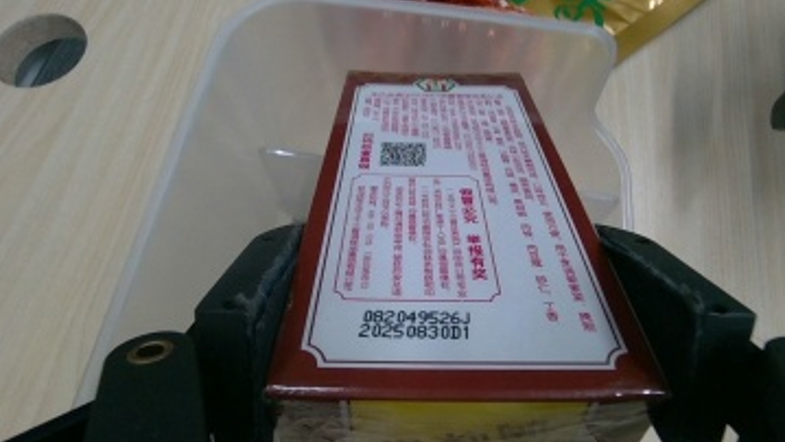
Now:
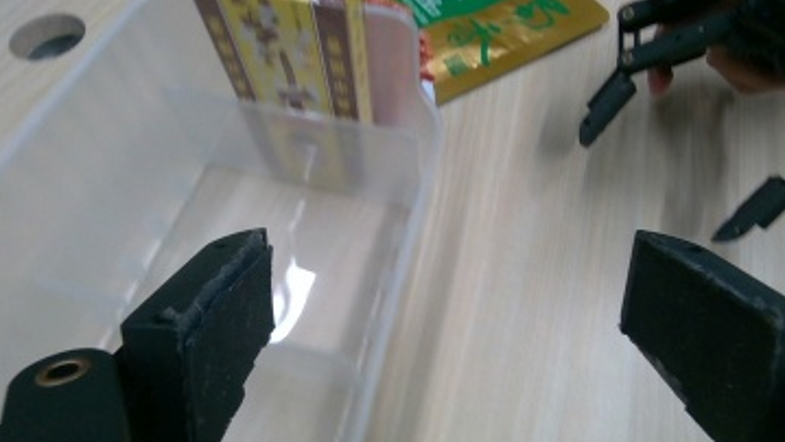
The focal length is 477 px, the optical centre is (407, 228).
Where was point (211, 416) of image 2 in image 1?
on the gripper
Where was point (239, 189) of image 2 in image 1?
hidden
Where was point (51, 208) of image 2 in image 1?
hidden
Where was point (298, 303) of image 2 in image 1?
hidden
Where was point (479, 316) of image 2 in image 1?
hidden
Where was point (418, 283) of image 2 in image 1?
hidden
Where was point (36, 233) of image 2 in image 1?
hidden
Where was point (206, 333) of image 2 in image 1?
on the gripper
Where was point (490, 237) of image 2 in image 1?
hidden
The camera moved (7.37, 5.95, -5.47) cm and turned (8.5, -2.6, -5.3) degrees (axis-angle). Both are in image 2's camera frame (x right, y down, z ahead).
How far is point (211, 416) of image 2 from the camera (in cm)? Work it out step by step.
Match in image 1: it moves with the camera, so can't triangulate
Estimated depth ≈ 7.0 cm
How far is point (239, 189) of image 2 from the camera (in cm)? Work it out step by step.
Match in image 1: hidden, so can't triangulate
Estimated depth ≈ 26.8 cm
